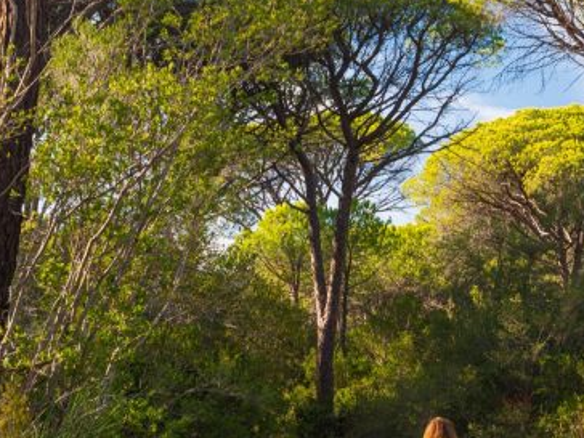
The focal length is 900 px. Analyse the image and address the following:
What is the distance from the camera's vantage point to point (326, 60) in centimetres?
1676

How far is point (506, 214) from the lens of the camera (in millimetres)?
20148

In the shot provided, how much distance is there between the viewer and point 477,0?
15146mm

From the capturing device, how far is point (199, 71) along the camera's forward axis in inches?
273

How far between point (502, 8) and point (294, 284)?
11.4m

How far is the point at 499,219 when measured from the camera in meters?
19.6

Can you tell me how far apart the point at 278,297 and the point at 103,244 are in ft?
47.6

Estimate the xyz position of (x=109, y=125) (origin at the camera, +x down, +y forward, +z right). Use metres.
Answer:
(-0.56, 5.58, -1.07)

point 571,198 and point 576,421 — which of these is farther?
point 571,198

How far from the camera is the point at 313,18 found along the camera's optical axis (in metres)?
7.88

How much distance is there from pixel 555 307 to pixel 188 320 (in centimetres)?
522

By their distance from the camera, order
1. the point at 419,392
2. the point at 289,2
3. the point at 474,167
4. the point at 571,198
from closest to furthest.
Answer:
the point at 289,2 < the point at 419,392 < the point at 571,198 < the point at 474,167

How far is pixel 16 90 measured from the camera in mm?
5668

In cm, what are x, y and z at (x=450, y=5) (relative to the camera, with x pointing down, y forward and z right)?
(-402, 1652, 296)

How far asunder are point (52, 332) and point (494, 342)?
873 centimetres

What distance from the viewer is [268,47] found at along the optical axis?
22.7ft

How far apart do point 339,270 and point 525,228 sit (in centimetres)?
560

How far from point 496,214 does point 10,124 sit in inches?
625

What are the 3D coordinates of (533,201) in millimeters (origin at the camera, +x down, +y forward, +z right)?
(-393, 19977, 5492)

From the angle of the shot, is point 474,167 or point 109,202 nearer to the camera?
point 109,202

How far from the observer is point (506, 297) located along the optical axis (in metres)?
13.6

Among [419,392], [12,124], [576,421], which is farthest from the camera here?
[419,392]

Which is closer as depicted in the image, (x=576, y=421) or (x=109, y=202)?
(x=109, y=202)
